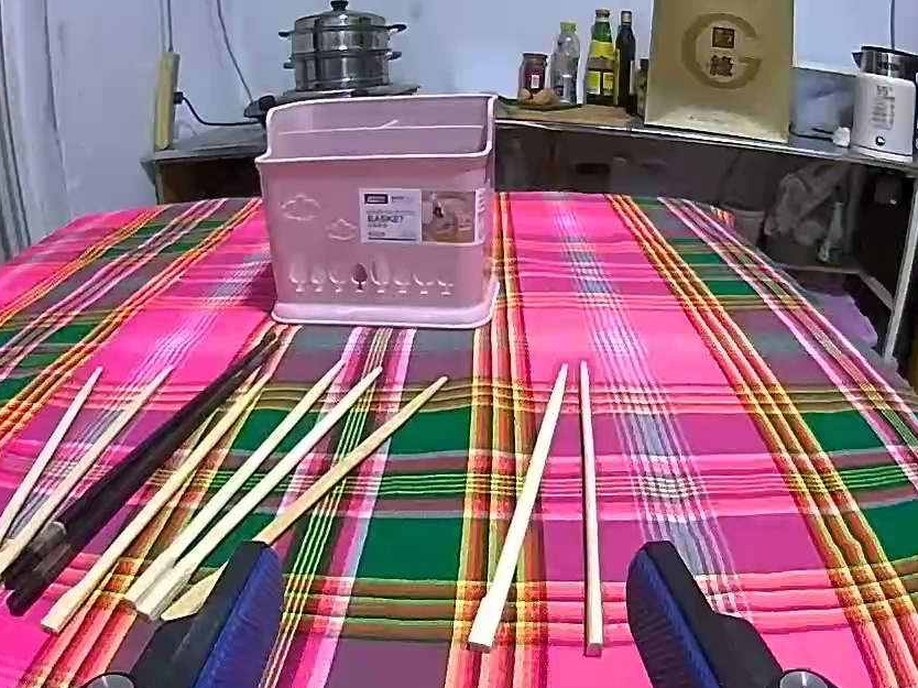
To place the kettle at (885, 106) at the pink basket at (378, 190), which direction across the image would it travel, left or right? left
If the kettle at (885, 106) were pushed to the pink basket at (378, 190), would it move closer to the viewer or farther from the viewer? closer
Is the pink basket at (378, 190) narrower than 3.6 inches or not? no
